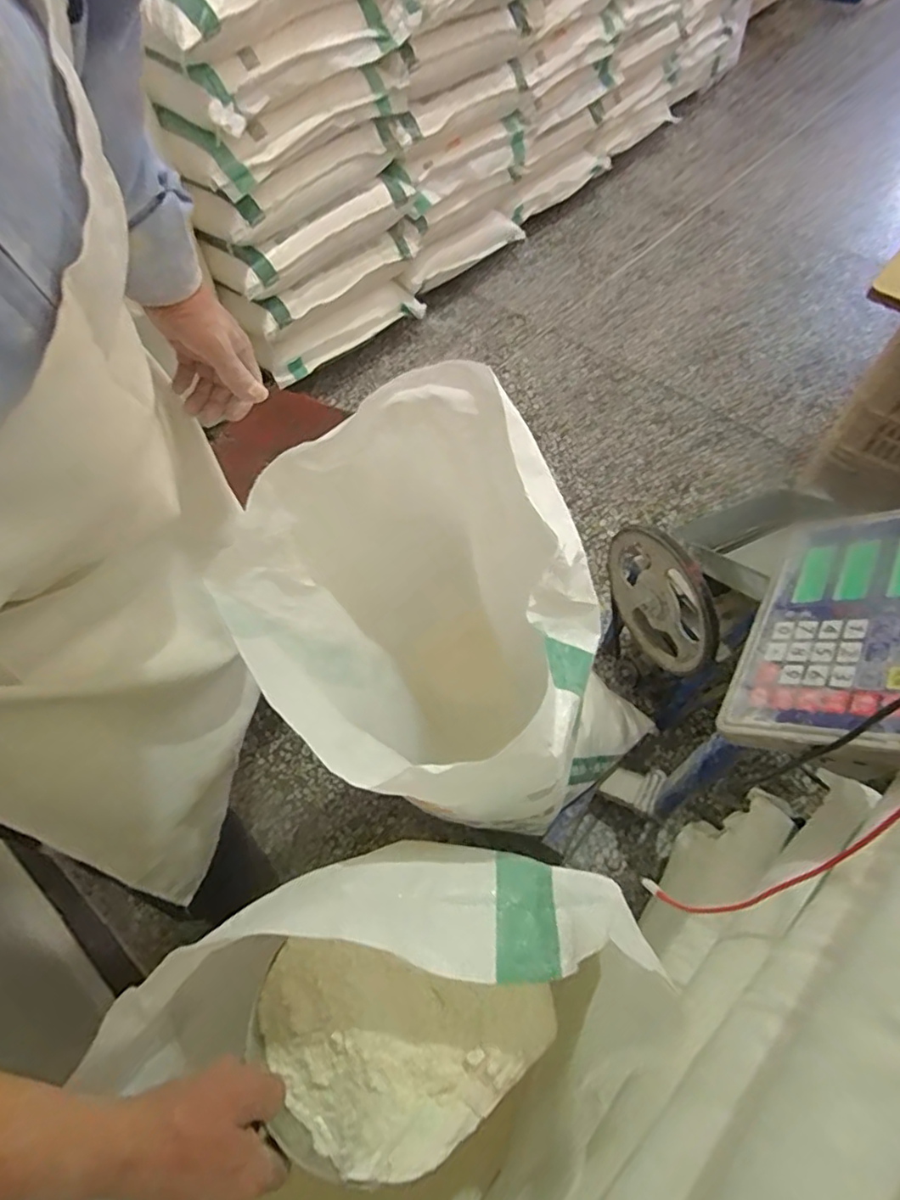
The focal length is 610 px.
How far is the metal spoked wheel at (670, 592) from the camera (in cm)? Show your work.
Edges: (619, 531), (707, 665)
Actual size ~ 23.3 cm
Size in the image = sqrt((707 - 619)**2 + (665 - 531)**2) = 160 px
Distance from the camera = focal length * actual size / size in the image = 610 * 23.3 / 160 = 88.8 cm
